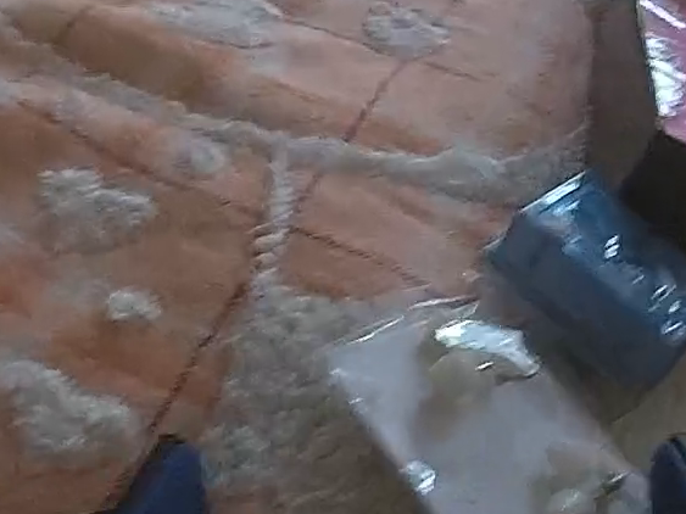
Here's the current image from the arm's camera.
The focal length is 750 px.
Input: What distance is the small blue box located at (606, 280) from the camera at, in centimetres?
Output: 13.9 centimetres
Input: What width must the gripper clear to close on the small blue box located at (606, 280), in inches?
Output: 1.7 inches
